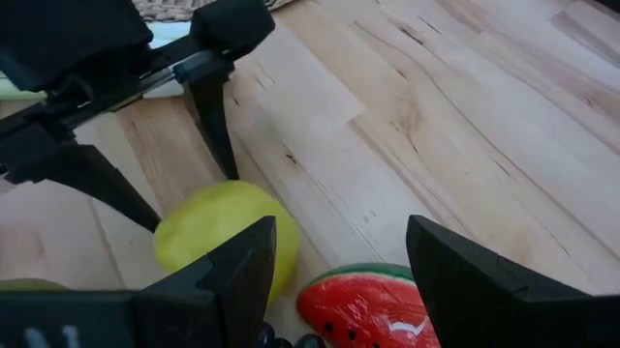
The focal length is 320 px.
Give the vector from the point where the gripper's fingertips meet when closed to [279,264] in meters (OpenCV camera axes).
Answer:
(-0.030, 0.030, 0.062)

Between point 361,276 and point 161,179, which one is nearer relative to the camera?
point 361,276

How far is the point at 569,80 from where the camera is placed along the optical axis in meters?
0.25

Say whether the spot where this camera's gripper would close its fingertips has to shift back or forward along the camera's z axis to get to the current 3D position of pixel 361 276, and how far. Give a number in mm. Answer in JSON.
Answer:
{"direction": "forward", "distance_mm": 62}

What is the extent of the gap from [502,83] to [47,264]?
37.3 cm

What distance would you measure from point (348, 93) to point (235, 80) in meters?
0.10

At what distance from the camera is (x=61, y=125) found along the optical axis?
15.9 cm

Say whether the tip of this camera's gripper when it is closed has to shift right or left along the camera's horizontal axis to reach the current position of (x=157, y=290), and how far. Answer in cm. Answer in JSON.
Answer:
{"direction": "left", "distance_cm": 4.0}

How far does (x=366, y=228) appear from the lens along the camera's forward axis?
0.21 meters

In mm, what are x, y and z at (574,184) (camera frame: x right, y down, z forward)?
(178, 6, 214)

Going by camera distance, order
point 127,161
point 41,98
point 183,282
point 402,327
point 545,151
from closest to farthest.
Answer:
point 183,282 → point 402,327 → point 545,151 → point 127,161 → point 41,98

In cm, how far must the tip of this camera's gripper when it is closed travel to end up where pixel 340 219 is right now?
11.1

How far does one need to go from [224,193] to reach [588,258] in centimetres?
22.5

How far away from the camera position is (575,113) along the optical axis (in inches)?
9.25

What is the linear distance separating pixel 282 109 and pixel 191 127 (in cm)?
7.8

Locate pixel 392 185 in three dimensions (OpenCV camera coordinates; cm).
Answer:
(5.6, 0.7, 22.6)

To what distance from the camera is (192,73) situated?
0.567 ft

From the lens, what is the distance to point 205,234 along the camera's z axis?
156 mm

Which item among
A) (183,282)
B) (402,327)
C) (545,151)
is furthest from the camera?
(545,151)

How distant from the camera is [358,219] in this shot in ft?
0.71

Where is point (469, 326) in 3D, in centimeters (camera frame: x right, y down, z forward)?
(3.4, 3.4, 7.0)

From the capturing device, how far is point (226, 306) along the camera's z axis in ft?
0.21

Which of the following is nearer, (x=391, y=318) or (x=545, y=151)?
(x=391, y=318)

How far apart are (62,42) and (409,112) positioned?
0.706 ft

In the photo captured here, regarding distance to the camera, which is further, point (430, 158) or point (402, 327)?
point (430, 158)

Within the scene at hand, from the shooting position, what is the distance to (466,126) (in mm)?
240

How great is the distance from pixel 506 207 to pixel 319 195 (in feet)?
0.42
